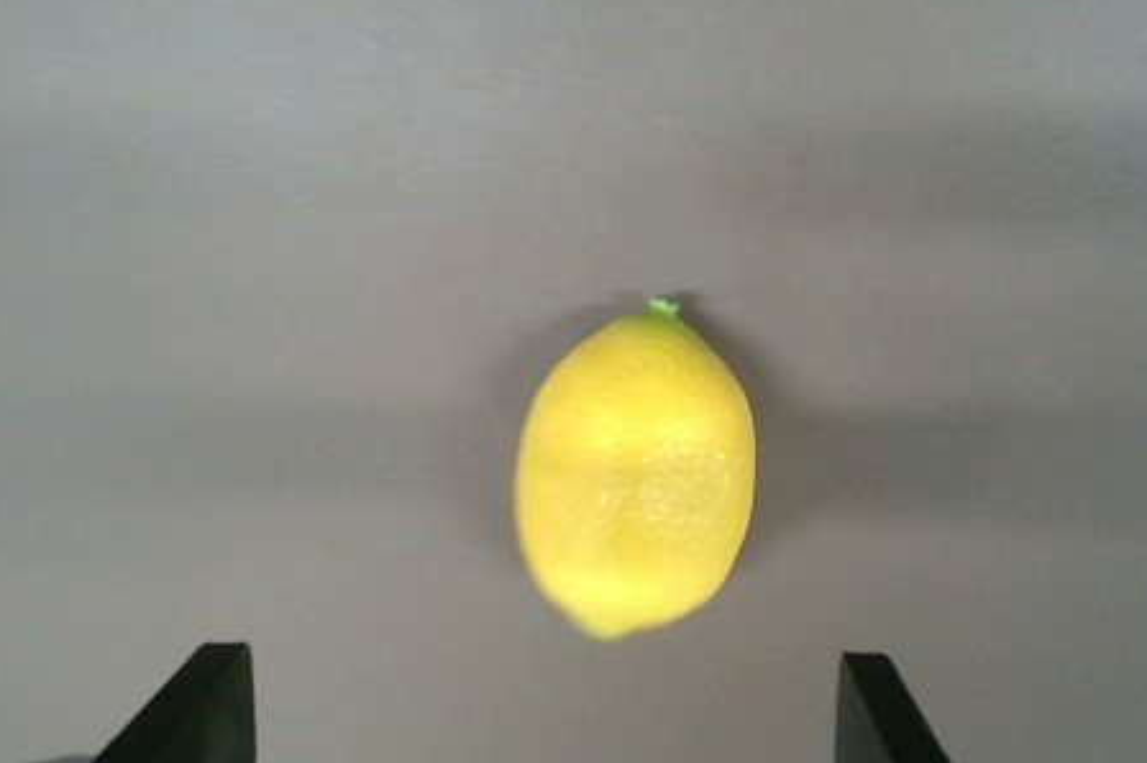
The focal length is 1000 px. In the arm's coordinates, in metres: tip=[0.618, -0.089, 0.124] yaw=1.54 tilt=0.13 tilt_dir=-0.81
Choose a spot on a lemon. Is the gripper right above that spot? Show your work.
Lemon: pixel (638, 431)
Going straight down, the gripper lands at: (595, 529)
Error right in the image ~ 0.011 m
Error up in the image ~ 0.024 m
Image right, in the arm's axes = (cos(yaw), sin(yaw)) = (cos(1.54), sin(1.54)) = (0.031, 1.000)
Image up, in the arm's axes = (-sin(yaw), cos(yaw)) = (-1.000, 0.031)
Move = error right * image right + error up * image up = 0.011 * (0.031, 1.000) + 0.024 * (-1.000, 0.031) = (-0.024, 0.012) m
New position = tip + move = (0.618, -0.089) + (-0.024, 0.012) = (0.594, -0.077) m
Length of the move = sqrt((-0.024)**2 + 0.012**2) = 0.027 m
Lined up (within 0.02 m)? 0.027 >= 0.02, so no
